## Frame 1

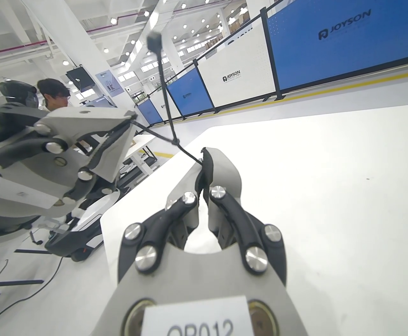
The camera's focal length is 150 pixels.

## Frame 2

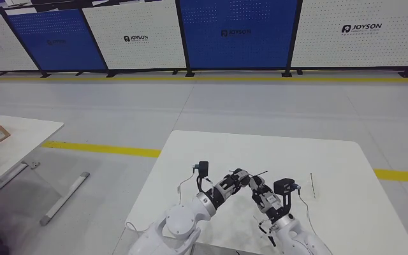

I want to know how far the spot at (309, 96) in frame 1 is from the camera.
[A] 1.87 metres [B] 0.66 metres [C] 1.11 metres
[A]
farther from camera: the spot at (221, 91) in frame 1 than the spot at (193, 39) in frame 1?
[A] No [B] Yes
[A]
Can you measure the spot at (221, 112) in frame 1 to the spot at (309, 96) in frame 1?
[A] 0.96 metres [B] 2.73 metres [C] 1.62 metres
[C]
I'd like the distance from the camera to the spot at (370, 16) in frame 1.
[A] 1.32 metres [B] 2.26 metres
[A]
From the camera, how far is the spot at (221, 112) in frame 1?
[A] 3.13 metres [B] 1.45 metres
[A]
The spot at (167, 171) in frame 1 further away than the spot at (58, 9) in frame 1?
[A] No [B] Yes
[A]
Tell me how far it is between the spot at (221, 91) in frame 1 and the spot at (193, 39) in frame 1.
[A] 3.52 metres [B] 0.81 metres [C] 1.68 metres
[A]
